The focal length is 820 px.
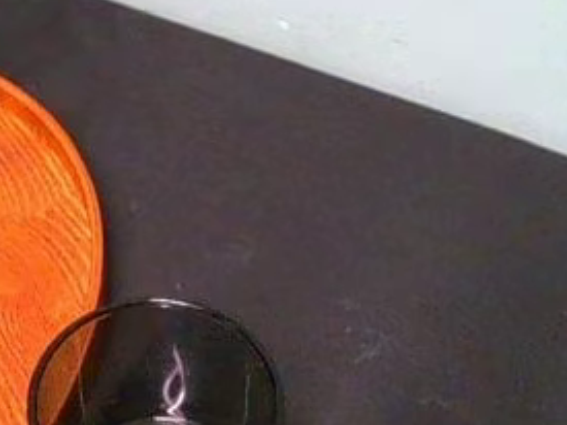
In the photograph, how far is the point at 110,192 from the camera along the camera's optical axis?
0.352 metres

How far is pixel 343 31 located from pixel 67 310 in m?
0.208

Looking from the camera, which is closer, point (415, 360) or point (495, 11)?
point (415, 360)

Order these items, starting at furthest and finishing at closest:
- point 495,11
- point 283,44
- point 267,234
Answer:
point 283,44, point 495,11, point 267,234

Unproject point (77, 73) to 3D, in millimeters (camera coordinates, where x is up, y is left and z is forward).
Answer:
(74, 109, 421)

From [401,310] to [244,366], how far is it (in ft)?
0.321

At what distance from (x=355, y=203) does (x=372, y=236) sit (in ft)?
0.069

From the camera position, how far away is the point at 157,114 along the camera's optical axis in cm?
39.7

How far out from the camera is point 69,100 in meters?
0.402

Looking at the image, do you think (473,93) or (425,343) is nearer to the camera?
(425,343)

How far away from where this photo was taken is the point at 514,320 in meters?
0.314

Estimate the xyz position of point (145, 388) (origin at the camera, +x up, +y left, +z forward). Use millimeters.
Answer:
(-56, 44, 253)

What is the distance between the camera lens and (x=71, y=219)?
1.081ft

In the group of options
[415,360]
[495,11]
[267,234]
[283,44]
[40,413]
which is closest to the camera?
[40,413]

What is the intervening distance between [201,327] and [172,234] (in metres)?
0.106

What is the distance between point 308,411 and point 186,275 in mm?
75

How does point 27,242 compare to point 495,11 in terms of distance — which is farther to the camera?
point 495,11

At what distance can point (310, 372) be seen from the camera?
28.8cm

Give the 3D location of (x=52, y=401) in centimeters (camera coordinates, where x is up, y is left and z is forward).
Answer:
(-5.2, 6.4, 21.7)

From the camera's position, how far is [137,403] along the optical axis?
0.256m

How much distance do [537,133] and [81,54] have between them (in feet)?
0.762

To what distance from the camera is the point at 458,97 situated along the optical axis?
41.0 centimetres

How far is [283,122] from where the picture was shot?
398mm
